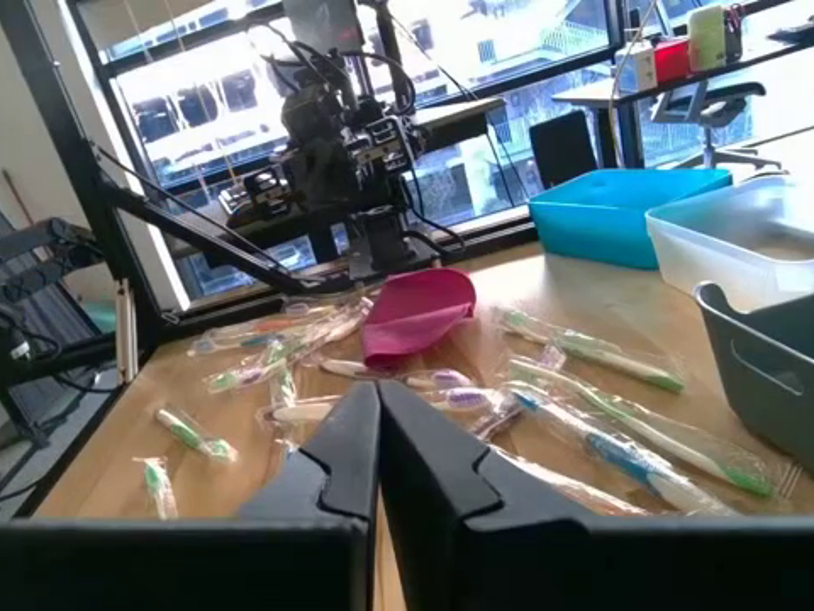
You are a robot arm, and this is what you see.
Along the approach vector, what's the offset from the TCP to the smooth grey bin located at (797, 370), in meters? 0.130 m
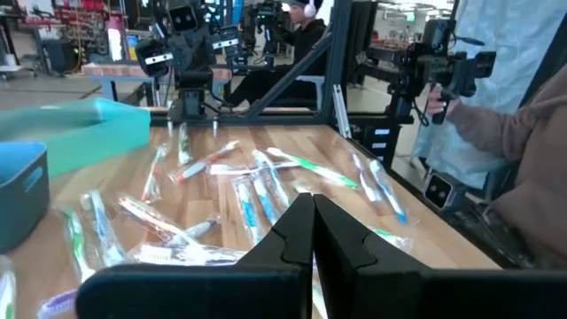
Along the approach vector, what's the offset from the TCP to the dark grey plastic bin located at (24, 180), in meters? 0.188 m
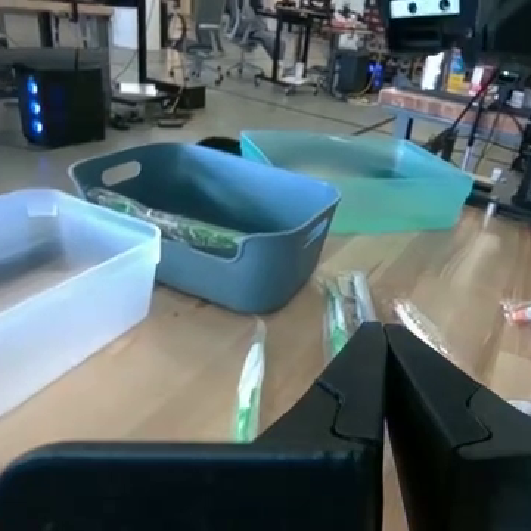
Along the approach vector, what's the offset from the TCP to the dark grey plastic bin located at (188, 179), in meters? 0.401 m
